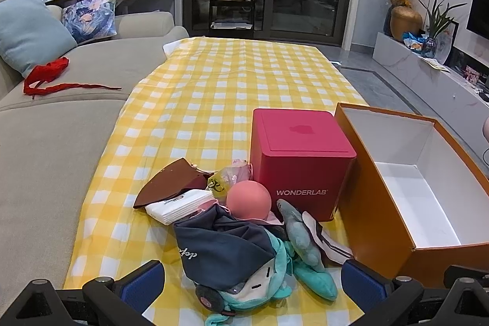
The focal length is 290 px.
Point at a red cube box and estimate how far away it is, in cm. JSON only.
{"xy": [302, 156], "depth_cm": 32.0}
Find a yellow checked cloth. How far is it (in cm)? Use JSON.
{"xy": [193, 108], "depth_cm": 62.2}
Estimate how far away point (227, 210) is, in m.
0.32
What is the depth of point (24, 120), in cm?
58.5
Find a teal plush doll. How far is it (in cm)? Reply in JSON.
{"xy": [308, 268], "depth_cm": 32.7}
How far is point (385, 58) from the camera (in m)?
2.28
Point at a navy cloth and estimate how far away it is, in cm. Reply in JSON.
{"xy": [222, 249], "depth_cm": 28.8}
